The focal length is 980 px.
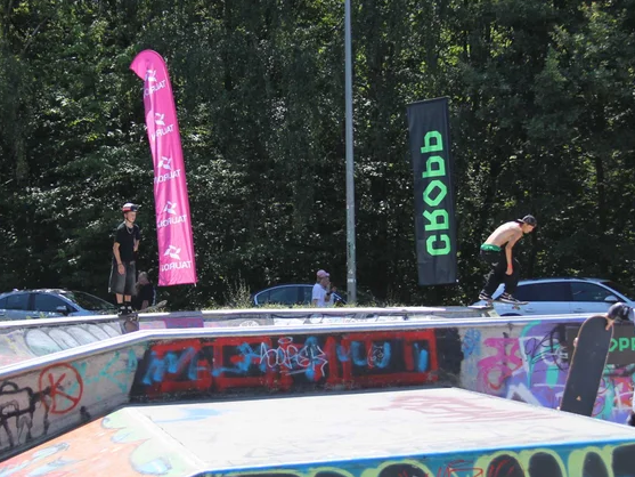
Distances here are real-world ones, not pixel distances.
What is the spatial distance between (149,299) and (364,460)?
38.5 feet

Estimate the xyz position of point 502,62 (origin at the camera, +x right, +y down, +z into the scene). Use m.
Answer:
(4.83, -4.61, 26.33)

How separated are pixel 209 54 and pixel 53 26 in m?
5.49

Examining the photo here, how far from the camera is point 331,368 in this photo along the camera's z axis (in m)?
8.24

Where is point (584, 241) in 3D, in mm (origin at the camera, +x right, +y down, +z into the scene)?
(7160, 92, 26897)

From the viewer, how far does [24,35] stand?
28.4 m

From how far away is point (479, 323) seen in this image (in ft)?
28.9

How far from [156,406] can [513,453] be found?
323 cm

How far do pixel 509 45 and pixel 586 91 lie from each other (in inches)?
96.4

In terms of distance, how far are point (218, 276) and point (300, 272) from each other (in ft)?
7.73

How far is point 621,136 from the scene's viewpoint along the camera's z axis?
85.1 ft

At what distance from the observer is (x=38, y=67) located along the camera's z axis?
27052 millimetres

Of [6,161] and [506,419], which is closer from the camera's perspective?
[506,419]

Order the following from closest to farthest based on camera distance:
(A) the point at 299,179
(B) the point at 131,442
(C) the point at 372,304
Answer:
(B) the point at 131,442 → (C) the point at 372,304 → (A) the point at 299,179

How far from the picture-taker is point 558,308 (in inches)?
827

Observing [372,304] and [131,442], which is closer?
[131,442]

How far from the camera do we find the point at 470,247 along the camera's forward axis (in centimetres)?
2952

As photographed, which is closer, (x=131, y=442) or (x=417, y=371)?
(x=131, y=442)

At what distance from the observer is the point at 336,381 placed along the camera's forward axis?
8.25 meters

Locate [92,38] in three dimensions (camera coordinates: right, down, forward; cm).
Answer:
(-616, -548, 2691)

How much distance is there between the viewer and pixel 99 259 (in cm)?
2595

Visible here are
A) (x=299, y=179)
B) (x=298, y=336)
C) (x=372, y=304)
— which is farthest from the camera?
(x=299, y=179)

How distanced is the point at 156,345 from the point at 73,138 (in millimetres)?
20239
